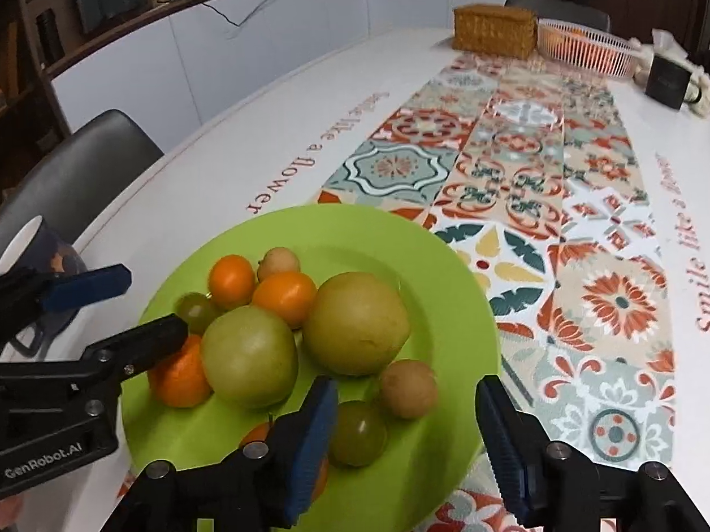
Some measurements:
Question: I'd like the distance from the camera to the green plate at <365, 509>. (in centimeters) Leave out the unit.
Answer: 12

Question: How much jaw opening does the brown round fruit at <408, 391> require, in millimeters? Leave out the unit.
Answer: 25

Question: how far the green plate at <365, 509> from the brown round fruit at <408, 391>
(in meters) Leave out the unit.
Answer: 0.06

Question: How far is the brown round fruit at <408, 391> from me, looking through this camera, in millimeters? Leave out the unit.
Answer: 144

